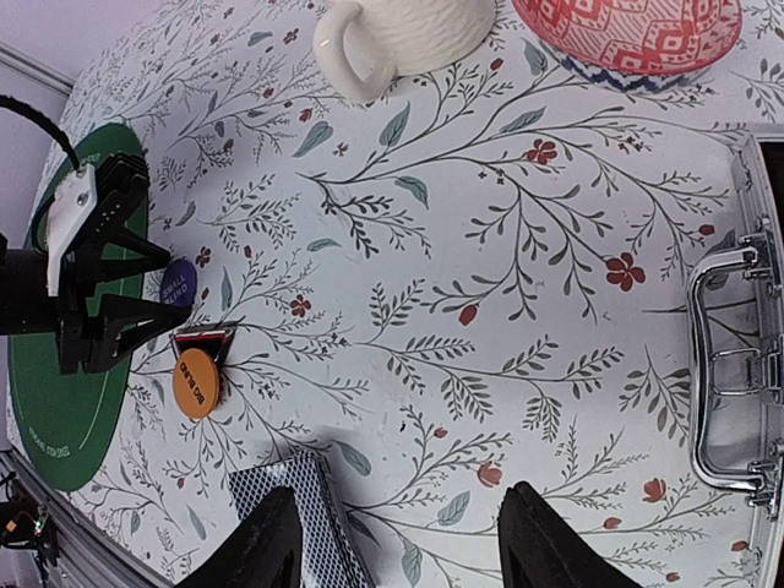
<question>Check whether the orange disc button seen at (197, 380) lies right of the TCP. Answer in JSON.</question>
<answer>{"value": false}</answer>
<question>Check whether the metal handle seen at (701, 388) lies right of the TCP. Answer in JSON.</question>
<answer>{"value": true}</answer>
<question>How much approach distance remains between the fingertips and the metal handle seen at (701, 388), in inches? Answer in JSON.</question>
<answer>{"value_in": 1.9}</answer>
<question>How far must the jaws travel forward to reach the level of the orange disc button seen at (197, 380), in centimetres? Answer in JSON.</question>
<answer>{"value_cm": 14.3}</answer>
